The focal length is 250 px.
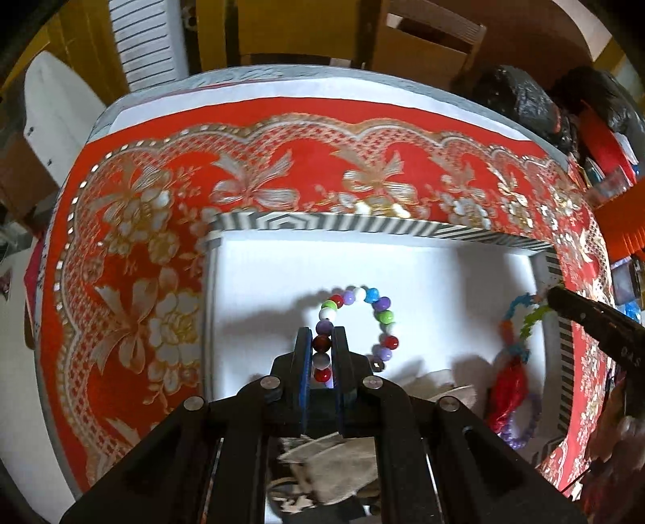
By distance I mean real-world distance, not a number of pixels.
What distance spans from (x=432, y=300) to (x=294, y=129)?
0.649ft

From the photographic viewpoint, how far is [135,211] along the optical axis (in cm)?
16.0

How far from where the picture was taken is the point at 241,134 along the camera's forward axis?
0.201 metres

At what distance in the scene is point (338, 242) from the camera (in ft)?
0.571

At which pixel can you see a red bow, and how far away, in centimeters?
[508, 389], 14.0 centimeters

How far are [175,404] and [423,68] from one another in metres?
0.903

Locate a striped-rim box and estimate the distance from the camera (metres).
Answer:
(362, 227), 0.158 metres

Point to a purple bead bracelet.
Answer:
(524, 423)

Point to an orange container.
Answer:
[626, 225]

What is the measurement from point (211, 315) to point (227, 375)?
0.041m

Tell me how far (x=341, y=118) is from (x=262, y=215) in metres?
0.170

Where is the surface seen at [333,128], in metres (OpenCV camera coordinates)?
(0.010, -0.143, 0.222)

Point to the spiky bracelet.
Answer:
(519, 322)

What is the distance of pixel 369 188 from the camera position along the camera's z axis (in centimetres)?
20.3

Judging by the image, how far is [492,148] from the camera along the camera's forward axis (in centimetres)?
28.1

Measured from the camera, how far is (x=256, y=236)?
16.0 centimetres

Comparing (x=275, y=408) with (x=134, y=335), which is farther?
(x=134, y=335)

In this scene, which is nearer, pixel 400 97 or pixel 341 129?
pixel 341 129

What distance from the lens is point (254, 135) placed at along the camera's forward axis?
20.2cm

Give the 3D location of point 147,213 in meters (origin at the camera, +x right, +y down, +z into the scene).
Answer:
(-0.143, -0.047, 0.161)

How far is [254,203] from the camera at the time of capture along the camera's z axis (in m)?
0.179

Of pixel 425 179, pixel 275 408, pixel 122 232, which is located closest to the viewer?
pixel 275 408
